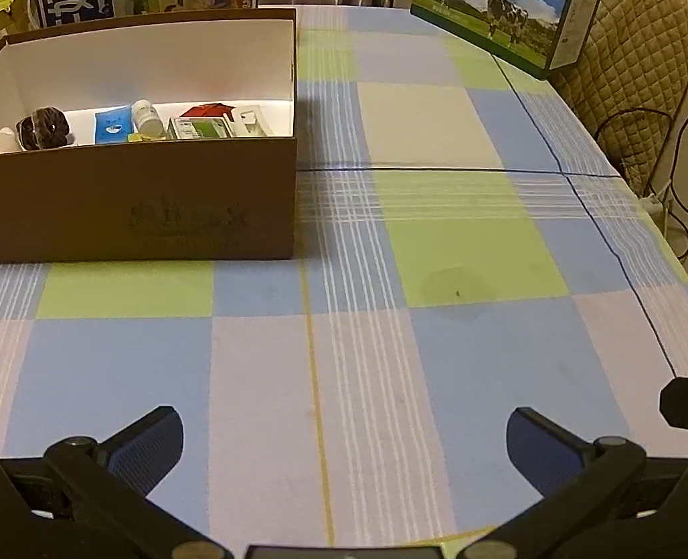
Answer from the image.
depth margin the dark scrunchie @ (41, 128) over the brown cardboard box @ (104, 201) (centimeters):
9
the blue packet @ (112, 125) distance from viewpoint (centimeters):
49
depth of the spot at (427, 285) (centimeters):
39
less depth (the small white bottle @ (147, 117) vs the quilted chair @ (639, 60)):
small white bottle
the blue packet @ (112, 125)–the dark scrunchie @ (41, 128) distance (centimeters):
8
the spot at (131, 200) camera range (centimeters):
33
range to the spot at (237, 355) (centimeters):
34
